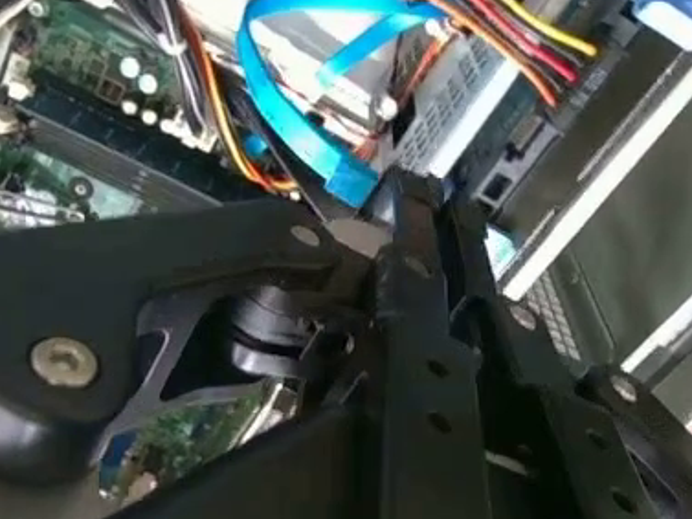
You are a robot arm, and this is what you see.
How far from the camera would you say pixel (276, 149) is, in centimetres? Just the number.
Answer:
27.7
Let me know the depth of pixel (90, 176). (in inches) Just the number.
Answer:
13.5
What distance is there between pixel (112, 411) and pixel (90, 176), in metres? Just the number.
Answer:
0.294
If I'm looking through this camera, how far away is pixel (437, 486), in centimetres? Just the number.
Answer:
7.2
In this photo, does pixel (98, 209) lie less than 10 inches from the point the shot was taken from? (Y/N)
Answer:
N
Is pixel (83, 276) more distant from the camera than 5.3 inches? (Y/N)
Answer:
N
